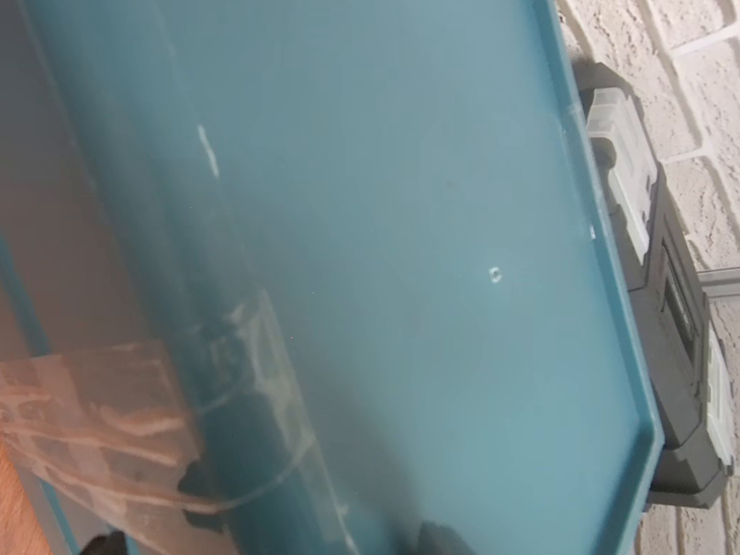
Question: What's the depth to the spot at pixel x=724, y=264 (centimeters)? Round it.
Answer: 82 centimeters.

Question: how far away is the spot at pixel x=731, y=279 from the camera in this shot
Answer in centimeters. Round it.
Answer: 82 centimeters.

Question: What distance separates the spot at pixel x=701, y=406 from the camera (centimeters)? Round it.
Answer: 54 centimeters.

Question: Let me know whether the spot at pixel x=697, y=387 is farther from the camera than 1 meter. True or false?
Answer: False.

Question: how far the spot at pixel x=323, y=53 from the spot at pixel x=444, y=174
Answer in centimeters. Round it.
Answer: 5 centimeters.

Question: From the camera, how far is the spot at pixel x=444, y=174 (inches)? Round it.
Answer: 5 inches.

